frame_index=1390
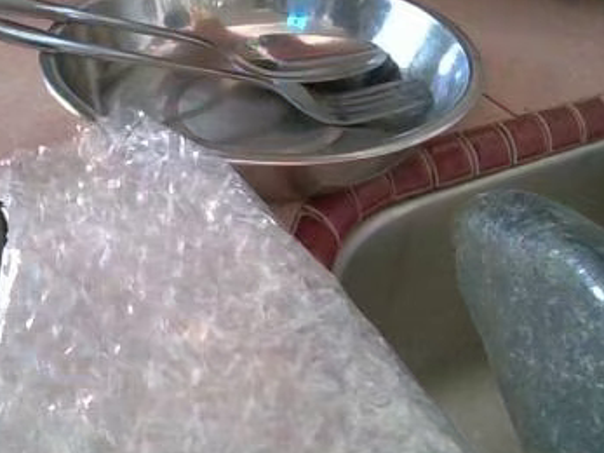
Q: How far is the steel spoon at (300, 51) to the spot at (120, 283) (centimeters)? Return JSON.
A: {"answer_cm": 17.3}
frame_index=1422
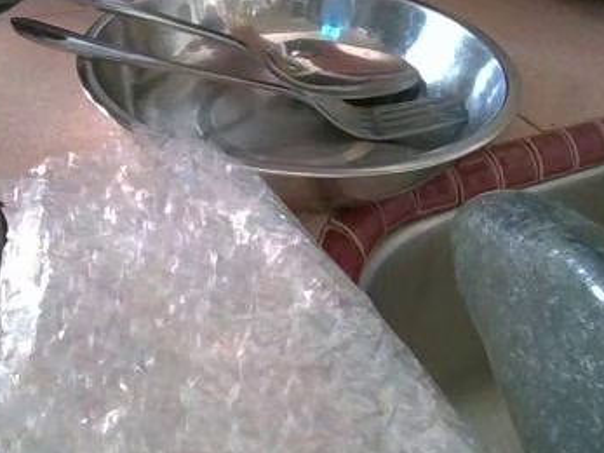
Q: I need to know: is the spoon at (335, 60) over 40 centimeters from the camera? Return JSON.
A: {"answer": false}
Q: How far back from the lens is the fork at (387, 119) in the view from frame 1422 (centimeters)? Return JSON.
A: {"answer_cm": 28.6}
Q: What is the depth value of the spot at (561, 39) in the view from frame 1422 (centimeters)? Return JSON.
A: {"answer_cm": 36.8}
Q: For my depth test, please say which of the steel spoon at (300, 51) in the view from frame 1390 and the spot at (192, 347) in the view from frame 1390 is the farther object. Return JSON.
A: {"answer": "steel spoon at (300, 51) in the view from frame 1390"}
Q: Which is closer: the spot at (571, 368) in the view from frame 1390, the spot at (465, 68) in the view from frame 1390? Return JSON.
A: {"answer": "spot at (571, 368) in the view from frame 1390"}
